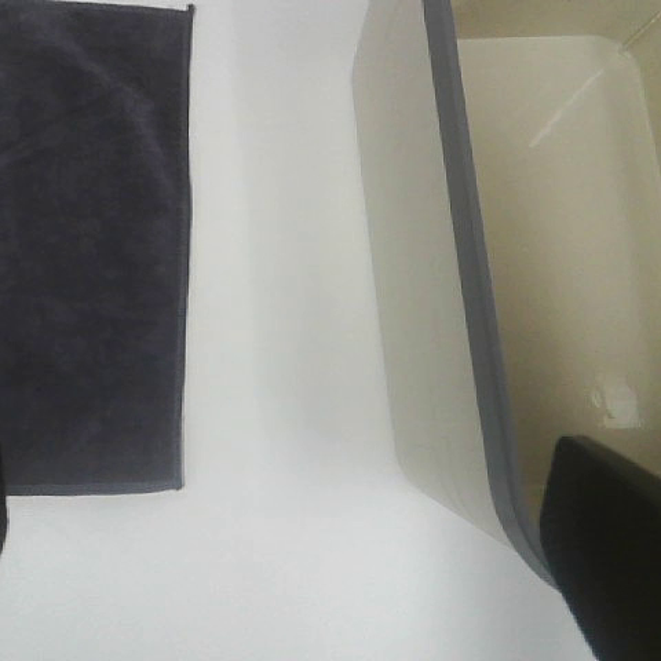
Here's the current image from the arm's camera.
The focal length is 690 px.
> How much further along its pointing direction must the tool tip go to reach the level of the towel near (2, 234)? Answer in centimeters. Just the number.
34.7
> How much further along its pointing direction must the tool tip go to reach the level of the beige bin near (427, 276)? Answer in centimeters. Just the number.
21.7
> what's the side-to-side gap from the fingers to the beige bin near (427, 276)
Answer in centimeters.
right by 7.9
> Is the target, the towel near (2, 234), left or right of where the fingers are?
left
